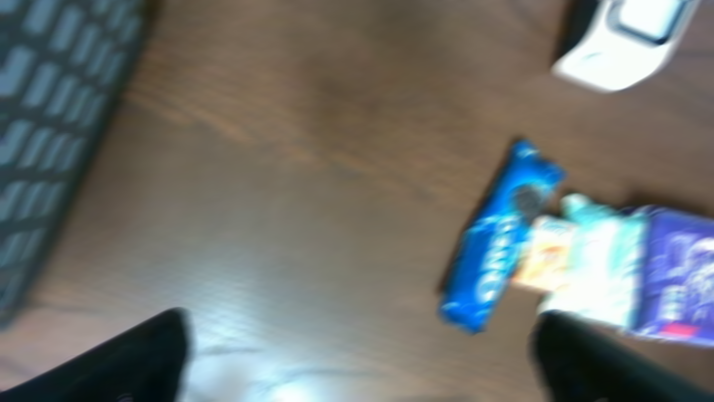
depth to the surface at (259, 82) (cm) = 35
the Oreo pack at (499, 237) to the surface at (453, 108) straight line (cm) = 14
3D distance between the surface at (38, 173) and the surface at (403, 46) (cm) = 32
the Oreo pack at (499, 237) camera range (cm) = 35
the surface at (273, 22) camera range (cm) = 35
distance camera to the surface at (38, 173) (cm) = 24
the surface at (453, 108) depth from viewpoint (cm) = 38
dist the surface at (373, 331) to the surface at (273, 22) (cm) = 32
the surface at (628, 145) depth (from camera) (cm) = 41
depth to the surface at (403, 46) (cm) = 37
